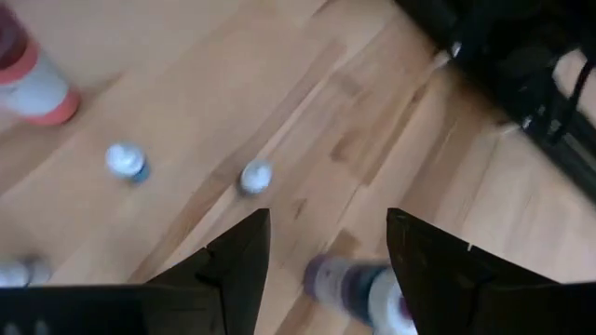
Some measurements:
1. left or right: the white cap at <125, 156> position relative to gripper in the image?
Left
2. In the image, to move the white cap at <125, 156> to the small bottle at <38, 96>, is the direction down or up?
Up
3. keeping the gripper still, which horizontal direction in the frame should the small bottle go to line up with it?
Right
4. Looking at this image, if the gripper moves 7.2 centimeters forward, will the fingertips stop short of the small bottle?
No
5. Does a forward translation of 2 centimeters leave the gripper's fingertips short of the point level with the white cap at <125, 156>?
Yes
